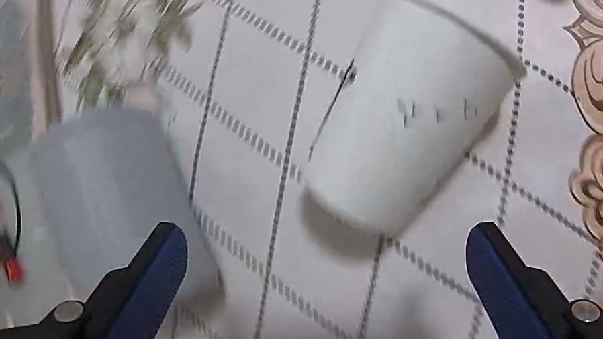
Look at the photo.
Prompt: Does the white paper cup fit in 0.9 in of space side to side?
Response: Nope.

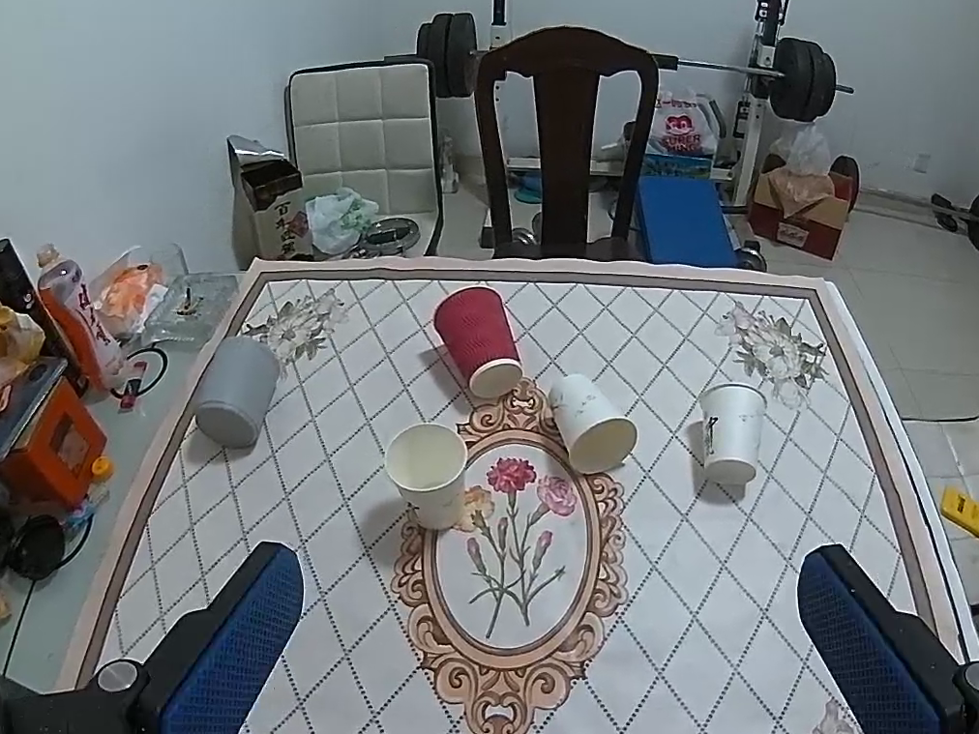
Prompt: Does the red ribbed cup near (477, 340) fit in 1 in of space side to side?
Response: Nope.

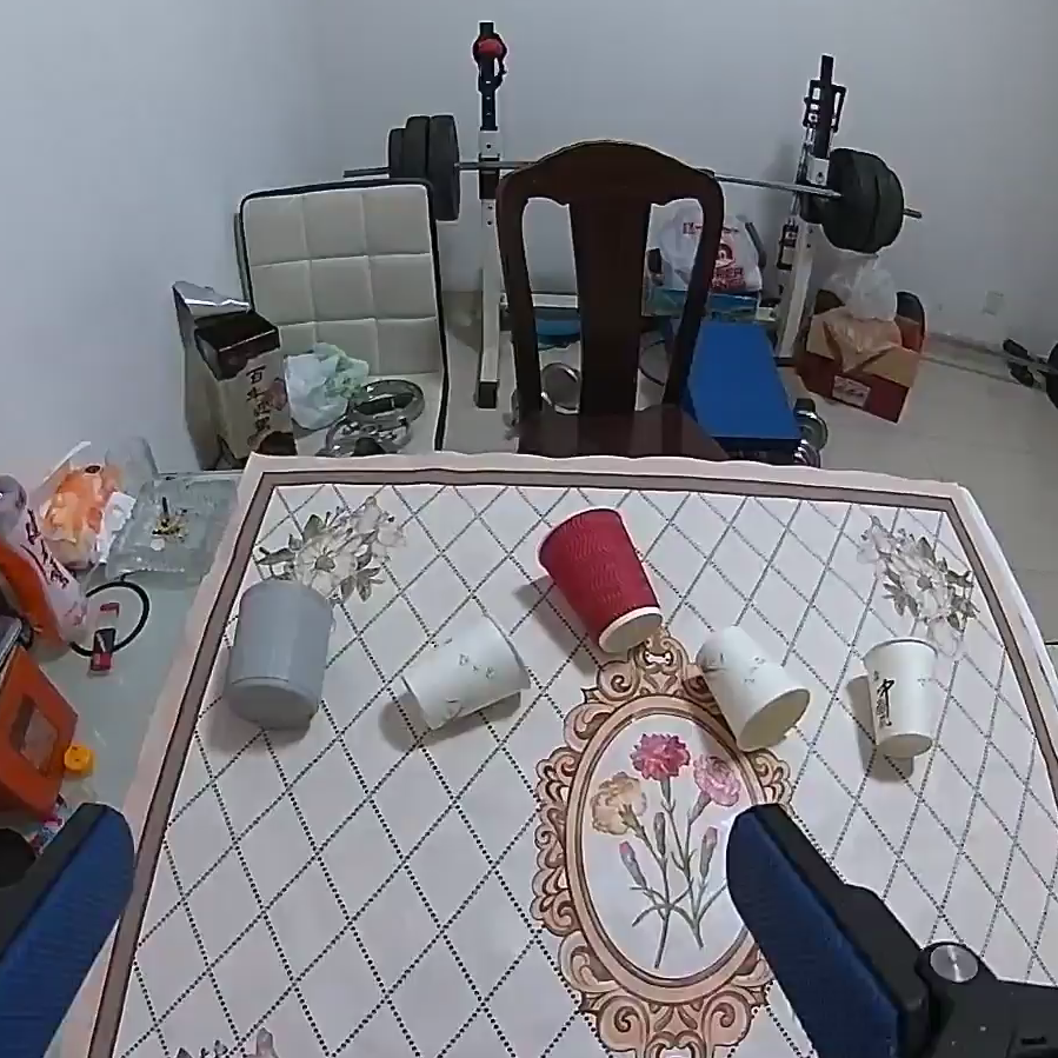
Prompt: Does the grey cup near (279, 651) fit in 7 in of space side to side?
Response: Yep.

